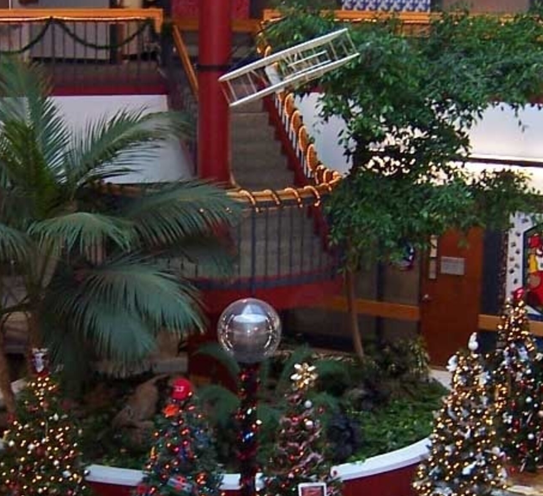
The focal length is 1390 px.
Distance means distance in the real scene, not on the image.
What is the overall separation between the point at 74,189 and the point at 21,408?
198 centimetres

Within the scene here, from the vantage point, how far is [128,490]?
12.1m

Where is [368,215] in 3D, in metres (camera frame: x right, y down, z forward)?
(0.92, -0.31, 13.38)

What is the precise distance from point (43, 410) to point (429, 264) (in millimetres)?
7292

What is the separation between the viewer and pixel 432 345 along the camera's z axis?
1764 centimetres

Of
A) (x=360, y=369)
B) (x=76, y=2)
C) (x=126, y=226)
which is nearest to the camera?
(x=126, y=226)

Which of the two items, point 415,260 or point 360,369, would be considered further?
point 415,260

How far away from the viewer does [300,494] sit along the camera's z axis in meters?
11.5

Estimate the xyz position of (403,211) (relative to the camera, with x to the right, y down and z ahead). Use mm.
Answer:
(1256, -350, 13325)

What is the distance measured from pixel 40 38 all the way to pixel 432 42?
17.0 feet

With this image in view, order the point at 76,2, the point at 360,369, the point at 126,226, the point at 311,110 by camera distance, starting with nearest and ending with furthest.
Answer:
the point at 126,226 → the point at 360,369 → the point at 311,110 → the point at 76,2

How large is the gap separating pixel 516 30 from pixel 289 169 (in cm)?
385

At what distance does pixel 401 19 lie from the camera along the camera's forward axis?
51.6 feet

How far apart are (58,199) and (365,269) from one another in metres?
4.60

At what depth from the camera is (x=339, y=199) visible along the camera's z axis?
13781 mm

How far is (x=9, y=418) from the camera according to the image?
40.6ft

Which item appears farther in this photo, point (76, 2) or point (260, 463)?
point (76, 2)

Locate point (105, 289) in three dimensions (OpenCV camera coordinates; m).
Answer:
(-1.39, 0.35, 11.67)

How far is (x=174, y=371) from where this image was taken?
49.3 feet

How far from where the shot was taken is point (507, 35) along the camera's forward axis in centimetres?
1331

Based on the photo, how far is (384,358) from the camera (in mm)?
14718

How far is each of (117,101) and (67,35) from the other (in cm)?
319

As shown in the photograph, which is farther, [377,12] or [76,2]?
[76,2]
